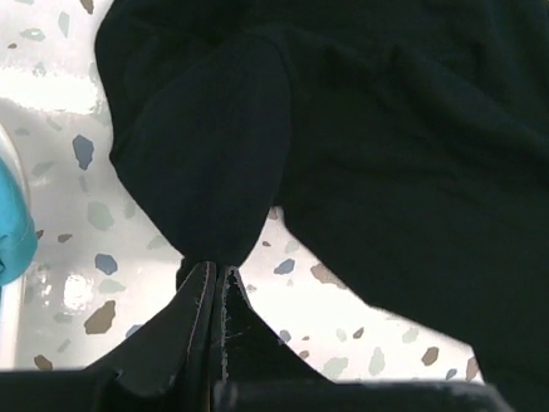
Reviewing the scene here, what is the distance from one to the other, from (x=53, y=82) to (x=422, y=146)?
25.4cm

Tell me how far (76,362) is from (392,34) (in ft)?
1.009

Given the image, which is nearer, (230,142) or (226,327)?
(226,327)

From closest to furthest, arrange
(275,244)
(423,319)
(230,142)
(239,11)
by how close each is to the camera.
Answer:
1. (230,142)
2. (239,11)
3. (275,244)
4. (423,319)

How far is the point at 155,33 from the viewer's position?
29.4 centimetres

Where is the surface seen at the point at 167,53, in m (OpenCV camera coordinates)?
(-0.066, -0.095, 0.298)

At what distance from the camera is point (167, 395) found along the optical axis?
56 millimetres

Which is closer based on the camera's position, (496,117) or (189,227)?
(189,227)

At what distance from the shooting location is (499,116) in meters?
0.352

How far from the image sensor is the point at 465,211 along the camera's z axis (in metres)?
0.372

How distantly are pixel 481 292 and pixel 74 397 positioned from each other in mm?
385

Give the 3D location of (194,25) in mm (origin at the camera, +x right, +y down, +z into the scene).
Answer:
(-51, -113, 302)

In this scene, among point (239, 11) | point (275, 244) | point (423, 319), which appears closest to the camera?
point (239, 11)

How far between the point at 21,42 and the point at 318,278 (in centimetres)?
24.7

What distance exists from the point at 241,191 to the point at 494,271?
211mm

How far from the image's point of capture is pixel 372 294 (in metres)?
0.360

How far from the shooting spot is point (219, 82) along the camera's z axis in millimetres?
289

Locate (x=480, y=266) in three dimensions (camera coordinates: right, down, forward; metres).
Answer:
(0.153, 0.045, 0.374)

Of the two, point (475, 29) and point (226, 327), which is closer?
point (226, 327)

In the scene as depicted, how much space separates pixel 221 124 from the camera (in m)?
0.284

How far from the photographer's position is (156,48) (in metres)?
0.294

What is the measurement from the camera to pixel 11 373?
0.034 meters

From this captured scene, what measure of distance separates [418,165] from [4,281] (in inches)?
10.82
